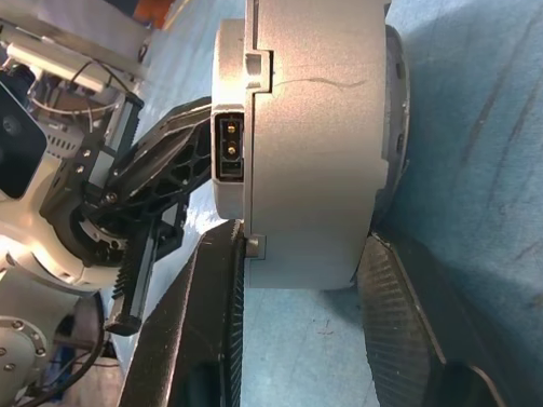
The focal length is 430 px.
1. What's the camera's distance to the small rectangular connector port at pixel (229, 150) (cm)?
I'd estimate 8.6 centimeters.
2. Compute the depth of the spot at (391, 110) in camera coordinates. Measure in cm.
About 9.0 centimeters.
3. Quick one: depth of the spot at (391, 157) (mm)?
Approximately 90 millimeters.
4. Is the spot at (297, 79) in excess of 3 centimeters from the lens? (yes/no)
yes
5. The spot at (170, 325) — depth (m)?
Somewhere near 0.067 meters.
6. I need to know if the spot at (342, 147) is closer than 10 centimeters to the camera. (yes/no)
yes
